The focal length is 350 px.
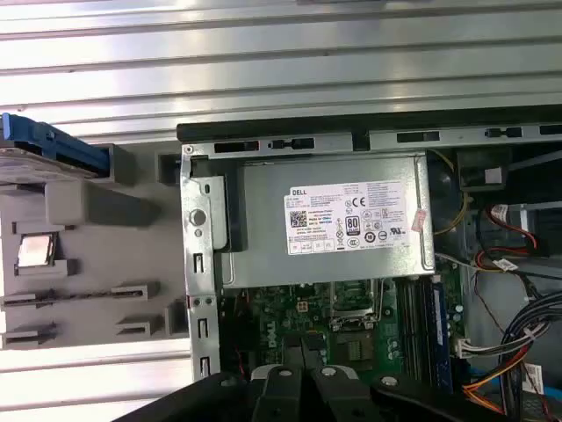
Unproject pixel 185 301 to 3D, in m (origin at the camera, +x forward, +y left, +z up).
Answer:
(0.358, 0.097, -0.088)

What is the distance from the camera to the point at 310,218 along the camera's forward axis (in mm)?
220

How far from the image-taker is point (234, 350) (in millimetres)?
222

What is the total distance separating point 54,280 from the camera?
0.36 m

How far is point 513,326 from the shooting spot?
1.052 ft

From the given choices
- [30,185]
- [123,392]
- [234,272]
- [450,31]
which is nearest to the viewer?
[234,272]

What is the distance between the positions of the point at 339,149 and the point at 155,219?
23.2 cm

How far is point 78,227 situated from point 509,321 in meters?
0.48

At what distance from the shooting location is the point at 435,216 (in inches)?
14.60

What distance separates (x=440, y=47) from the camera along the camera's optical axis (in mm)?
390

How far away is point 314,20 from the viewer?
0.39 metres

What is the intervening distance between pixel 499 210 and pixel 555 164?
0.196 feet

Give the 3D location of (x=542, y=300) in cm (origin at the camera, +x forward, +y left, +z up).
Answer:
(31.4, -24.0, -7.7)

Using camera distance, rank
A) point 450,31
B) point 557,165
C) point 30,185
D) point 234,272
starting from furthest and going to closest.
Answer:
1. point 450,31
2. point 30,185
3. point 557,165
4. point 234,272

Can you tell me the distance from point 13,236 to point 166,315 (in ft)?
0.62

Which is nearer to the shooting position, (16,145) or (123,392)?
(16,145)

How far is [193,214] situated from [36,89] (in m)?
0.31

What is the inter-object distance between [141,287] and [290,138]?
226 millimetres

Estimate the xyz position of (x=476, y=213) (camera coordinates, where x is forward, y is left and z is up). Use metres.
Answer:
(0.362, -0.206, 0.003)

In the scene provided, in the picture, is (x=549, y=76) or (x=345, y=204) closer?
(x=345, y=204)

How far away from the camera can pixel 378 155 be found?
22.0 cm

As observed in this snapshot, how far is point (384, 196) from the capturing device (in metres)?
0.22

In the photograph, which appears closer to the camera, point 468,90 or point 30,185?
point 30,185
